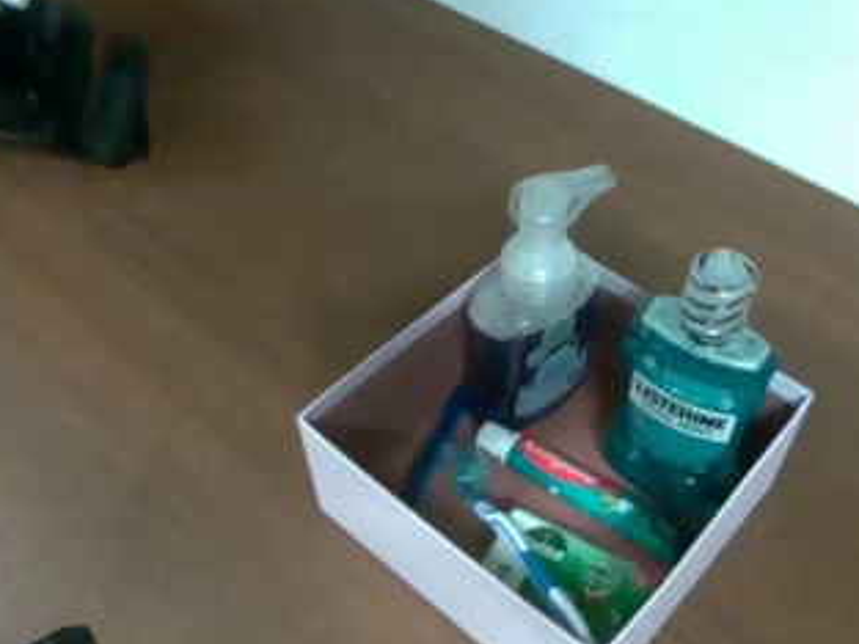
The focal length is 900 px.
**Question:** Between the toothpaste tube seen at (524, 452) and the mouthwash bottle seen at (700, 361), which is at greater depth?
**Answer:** toothpaste tube

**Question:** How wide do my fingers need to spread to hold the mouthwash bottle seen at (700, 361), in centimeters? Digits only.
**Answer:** 7.2

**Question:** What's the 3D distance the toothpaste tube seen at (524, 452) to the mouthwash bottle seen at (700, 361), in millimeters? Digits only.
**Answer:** 138

